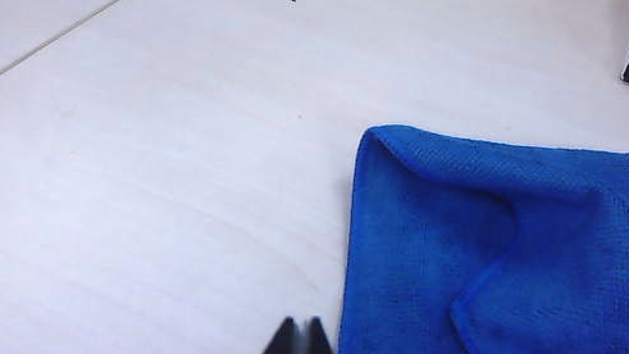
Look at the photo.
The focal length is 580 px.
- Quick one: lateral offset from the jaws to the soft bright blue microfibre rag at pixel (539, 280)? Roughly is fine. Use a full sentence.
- Compared with the fingertips, the soft bright blue microfibre rag at pixel (539, 280) sits off to the side by 3 in right.
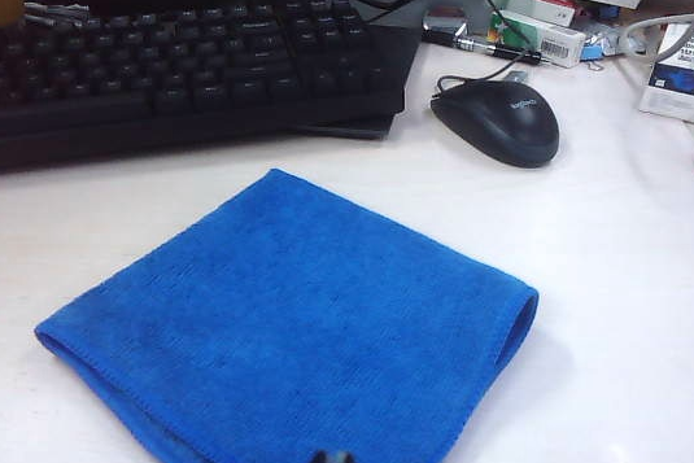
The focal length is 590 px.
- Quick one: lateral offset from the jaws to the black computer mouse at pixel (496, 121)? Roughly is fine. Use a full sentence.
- Compared with the fingertips, the black computer mouse at pixel (496, 121) sits off to the side by 3 in right.
